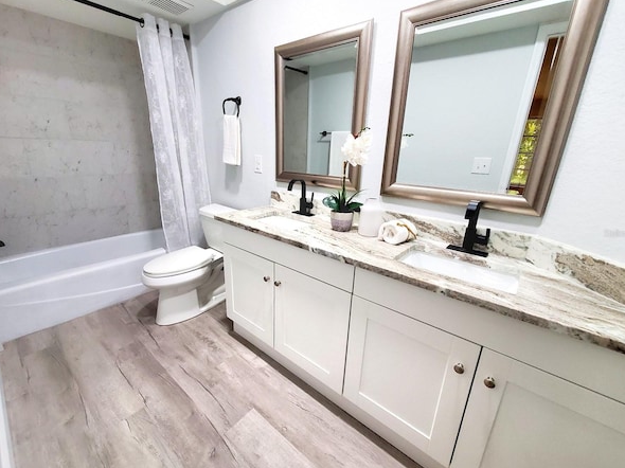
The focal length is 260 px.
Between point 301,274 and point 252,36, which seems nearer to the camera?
point 301,274

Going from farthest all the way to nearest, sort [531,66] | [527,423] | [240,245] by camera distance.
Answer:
[240,245] > [531,66] > [527,423]

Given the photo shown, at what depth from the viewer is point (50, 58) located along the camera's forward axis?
201 centimetres

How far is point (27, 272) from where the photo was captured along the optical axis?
208 cm

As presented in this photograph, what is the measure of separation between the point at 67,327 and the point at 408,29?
2.70m

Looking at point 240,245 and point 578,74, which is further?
point 240,245

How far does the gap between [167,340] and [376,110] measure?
188cm

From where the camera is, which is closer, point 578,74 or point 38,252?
point 578,74

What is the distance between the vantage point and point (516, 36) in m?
1.02

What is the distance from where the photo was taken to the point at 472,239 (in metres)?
1.12

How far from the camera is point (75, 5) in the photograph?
1.75 meters

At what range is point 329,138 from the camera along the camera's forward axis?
155 cm

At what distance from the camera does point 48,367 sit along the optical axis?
144 centimetres

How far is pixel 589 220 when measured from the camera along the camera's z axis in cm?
94

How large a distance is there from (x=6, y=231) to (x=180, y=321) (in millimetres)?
1630

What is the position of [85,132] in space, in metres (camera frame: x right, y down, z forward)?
(-2.03, -0.90, 2.27)

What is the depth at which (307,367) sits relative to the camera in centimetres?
133

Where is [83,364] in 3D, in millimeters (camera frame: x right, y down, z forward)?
(-1331, 757, 1479)

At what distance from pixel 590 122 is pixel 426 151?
527 mm

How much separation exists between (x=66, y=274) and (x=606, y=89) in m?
2.93

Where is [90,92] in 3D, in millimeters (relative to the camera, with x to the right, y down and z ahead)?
(-1958, -1246, 2238)

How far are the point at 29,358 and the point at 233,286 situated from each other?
124cm

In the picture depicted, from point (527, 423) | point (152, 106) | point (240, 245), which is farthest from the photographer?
point (152, 106)
